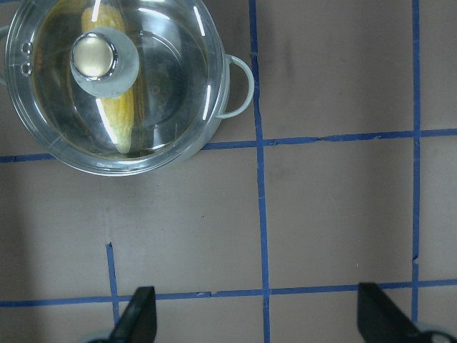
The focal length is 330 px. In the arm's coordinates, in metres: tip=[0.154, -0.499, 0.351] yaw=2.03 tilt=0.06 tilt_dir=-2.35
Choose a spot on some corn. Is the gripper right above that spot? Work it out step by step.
Corn: pixel (116, 111)
Spot straight below the gripper: (243, 196)
Error right in the image ≈ -0.154 m
Error up in the image ≈ 0.122 m
Image right, in the arm's axes = (cos(yaw), sin(yaw)) = (cos(2.03), sin(2.03)) = (-0.443, 0.896)
Image up, in the arm's axes = (-sin(yaw), cos(yaw)) = (-0.896, -0.443)
Move = error right × image right + error up × image up = -0.154 × (-0.443, 0.896) + 0.122 × (-0.896, -0.443) = (-0.041, -0.192) m
Target = tip + move = (0.154, -0.499) + (-0.041, -0.192) = (0.113, -0.691) m
Length of the move = √((-0.041)² + (-0.192)²) = 0.196 m
Lined up (within 0.02 m)? 0.196 ≥ 0.02, so no
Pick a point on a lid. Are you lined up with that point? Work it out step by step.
Lid: pixel (115, 80)
Spot straight below the gripper: (243, 196)
Error right in the image ≈ -0.123 m
Error up in the image ≈ 0.140 m
Image right, in the arm's axes = (cos(yaw), sin(yaw)) = (cos(2.03), sin(2.03)) = (-0.443, 0.896)
Image up, in the arm's axes = (-sin(yaw), cos(yaw)) = (-0.896, -0.443)
Move = error right × image right + error up × image up = -0.123 × (-0.443, 0.896) + 0.140 × (-0.896, -0.443) = (-0.071, -0.172) m
Target = tip + move = (0.154, -0.499) + (-0.071, -0.172) = (0.083, -0.671) m
Length of the move = √((-0.071)² + (-0.172)²) = 0.186 m
Lined up (within 0.02 m)? 0.186 ≥ 0.02, so no
